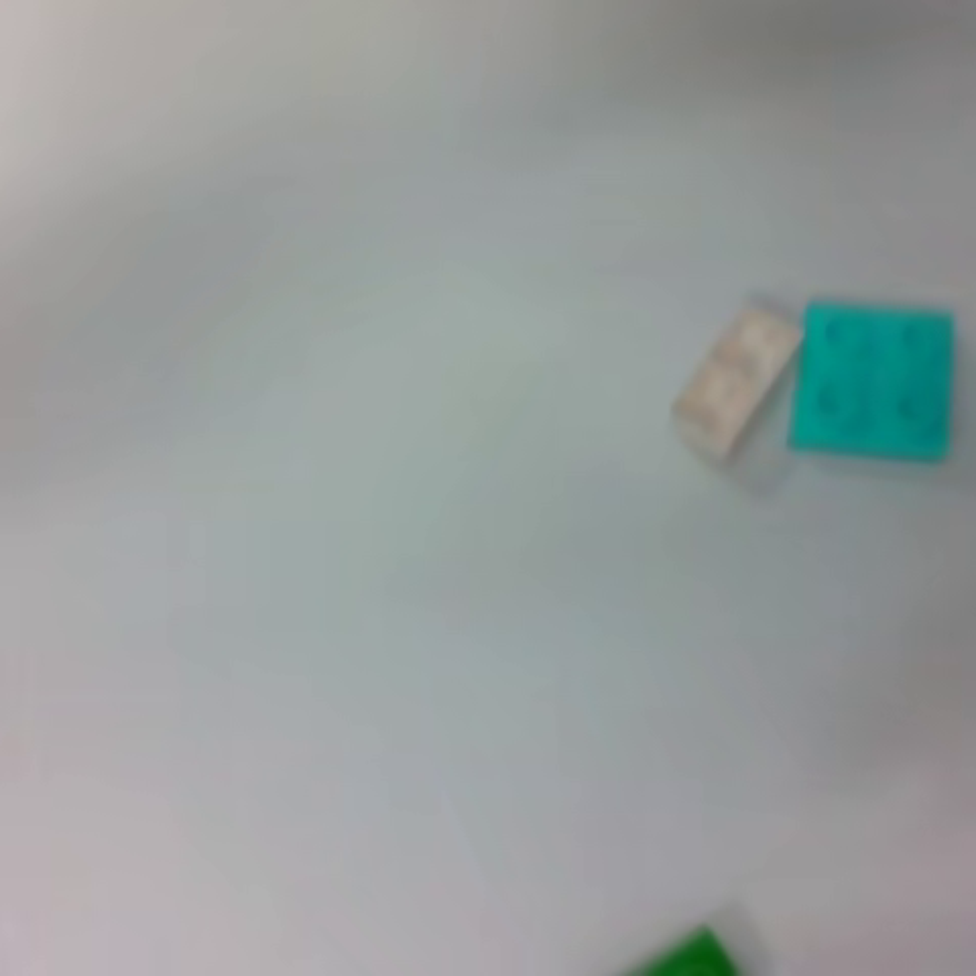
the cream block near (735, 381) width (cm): 1.5
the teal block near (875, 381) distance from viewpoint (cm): 26.7
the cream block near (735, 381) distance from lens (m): 0.274
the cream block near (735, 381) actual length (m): 0.034
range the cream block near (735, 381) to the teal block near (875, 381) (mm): 29
